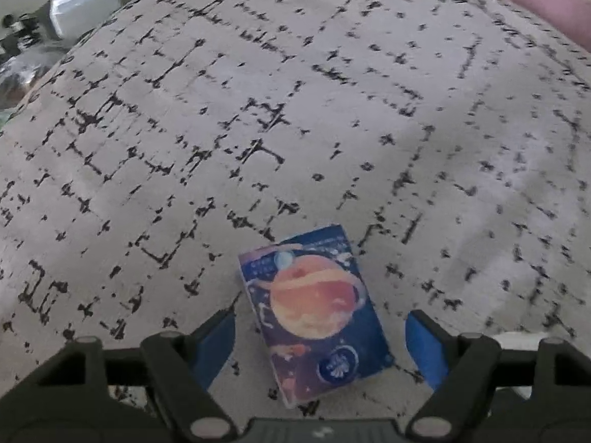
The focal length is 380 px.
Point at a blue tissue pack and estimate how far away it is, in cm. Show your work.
Position in the image: (316, 318)
Edge pixels: (287, 239), (340, 386)
Size in the image = sqrt((340 - 287)^2 + (386 - 239)^2) = 156 px
True size: about 7.0 cm
Distance = focal length * true size / size in the image = 380 * 7.0 / 156 = 17.1 cm
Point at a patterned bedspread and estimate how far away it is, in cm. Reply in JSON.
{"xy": [307, 74], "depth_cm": 22.4}
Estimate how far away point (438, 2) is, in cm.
25.7
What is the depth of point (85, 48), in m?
0.21
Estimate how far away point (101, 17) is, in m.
0.76
